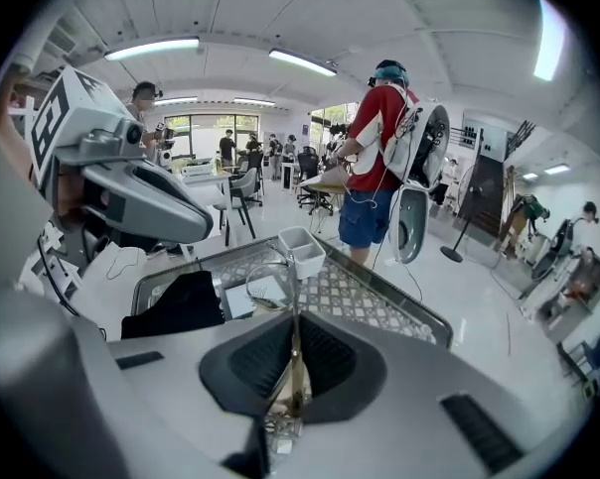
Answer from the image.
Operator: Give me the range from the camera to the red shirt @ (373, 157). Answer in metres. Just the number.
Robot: 0.717
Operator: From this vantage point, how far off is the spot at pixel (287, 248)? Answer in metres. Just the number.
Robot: 0.387
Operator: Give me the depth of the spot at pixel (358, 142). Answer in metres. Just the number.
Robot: 0.677
